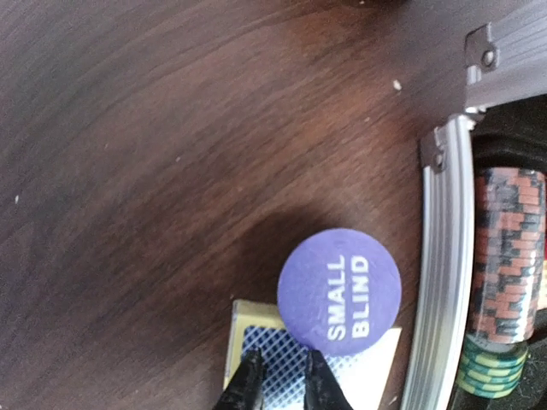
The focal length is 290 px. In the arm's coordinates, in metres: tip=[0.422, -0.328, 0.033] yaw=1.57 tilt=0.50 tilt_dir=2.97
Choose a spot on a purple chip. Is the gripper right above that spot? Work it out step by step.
Purple chip: at (338, 289)
Spot straight below the gripper: (284, 362)
Gap right in the image ≈ 0.017 m
Gap up in the image ≈ 0.028 m
Image right, in the arm's axes = (cos(yaw), sin(yaw)) = (cos(1.57), sin(1.57)) = (0.001, 1.000)
Image up, in the arm's axes = (-sin(yaw), cos(yaw)) = (-1.000, 0.001)
Move = gap right × image right + gap up × image up = 0.017 × (0.001, 1.000) + 0.028 × (-1.000, 0.001) = (-0.028, 0.017) m
Target = tip + move = (0.422, -0.328) + (-0.028, 0.017) = (0.394, -0.311) m
Length of the move = √((-0.028)² + 0.017²) = 0.033 m
Lined up (within 0.02 m)? 0.033 ≥ 0.02, so no
